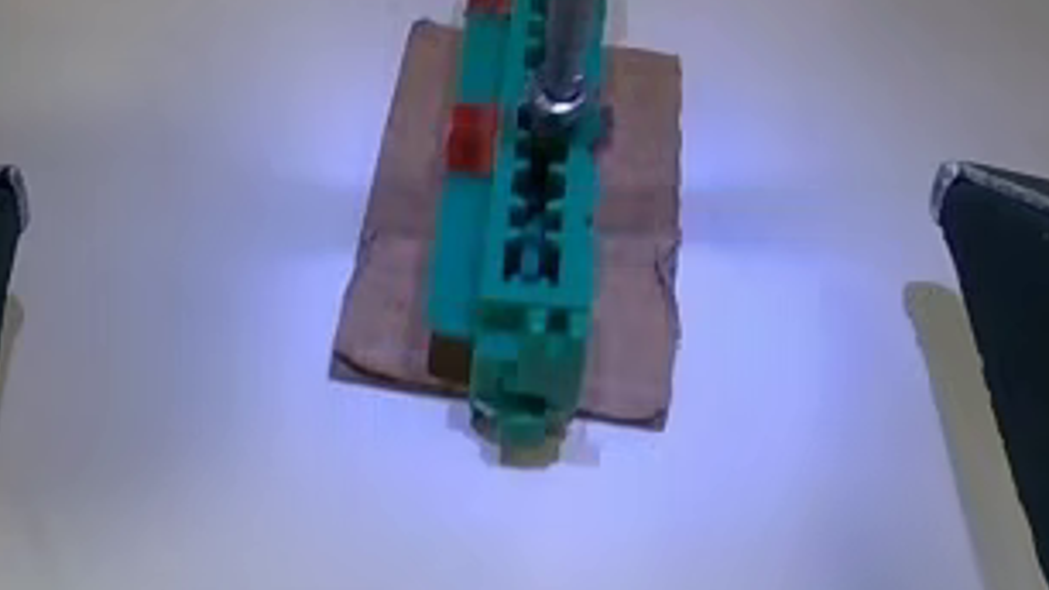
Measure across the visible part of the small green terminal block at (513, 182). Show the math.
True size ≈ 1.2 cm
Endpoints: (444, 180), (598, 186)
Apparent size = √((598 - 444)² + (186 - 180)²) = 154 px
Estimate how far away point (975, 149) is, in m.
0.123
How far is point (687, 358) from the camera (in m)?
0.108
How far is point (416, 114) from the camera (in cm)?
12.1
